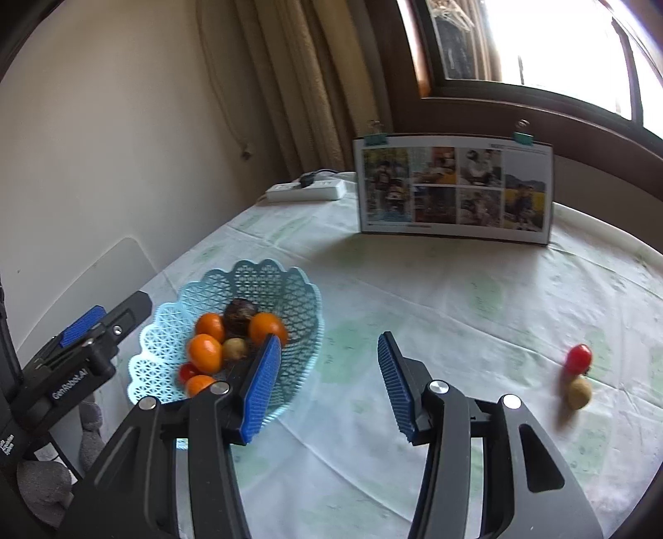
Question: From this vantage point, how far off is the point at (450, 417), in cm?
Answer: The camera is 6.0 cm from the point at (450, 417).

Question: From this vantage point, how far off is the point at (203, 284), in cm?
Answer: The camera is 29.0 cm from the point at (203, 284).

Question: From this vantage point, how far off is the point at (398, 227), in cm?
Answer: The camera is 35.8 cm from the point at (398, 227).

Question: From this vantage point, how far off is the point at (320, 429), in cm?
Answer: The camera is 17.9 cm from the point at (320, 429).

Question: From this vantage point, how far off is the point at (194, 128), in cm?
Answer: The camera is 63.5 cm from the point at (194, 128).

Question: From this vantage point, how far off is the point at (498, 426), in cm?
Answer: The camera is 5.5 cm from the point at (498, 426).

